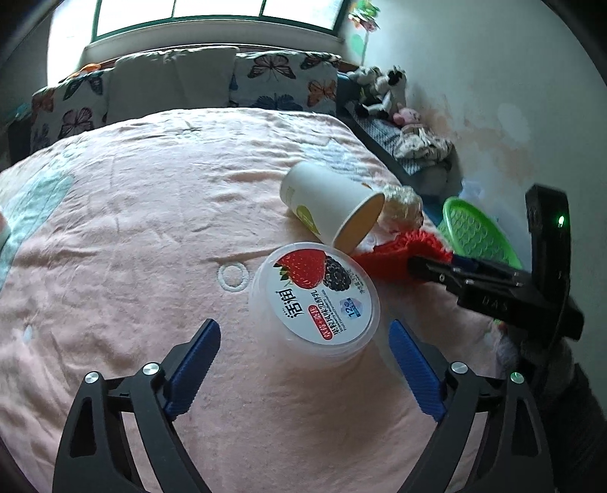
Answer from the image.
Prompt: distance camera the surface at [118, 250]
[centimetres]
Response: Roughly 16.5 centimetres from the viewpoint.

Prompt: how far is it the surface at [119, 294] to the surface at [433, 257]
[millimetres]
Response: It comes to 271 millimetres.

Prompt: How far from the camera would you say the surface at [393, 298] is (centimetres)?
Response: I'd estimate 21.0 centimetres.

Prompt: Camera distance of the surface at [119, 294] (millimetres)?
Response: I'd estimate 144 millimetres.

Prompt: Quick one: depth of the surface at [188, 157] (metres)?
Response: The camera is 0.266 metres from the surface at [188, 157].

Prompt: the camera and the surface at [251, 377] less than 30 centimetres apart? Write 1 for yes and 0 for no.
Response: 1

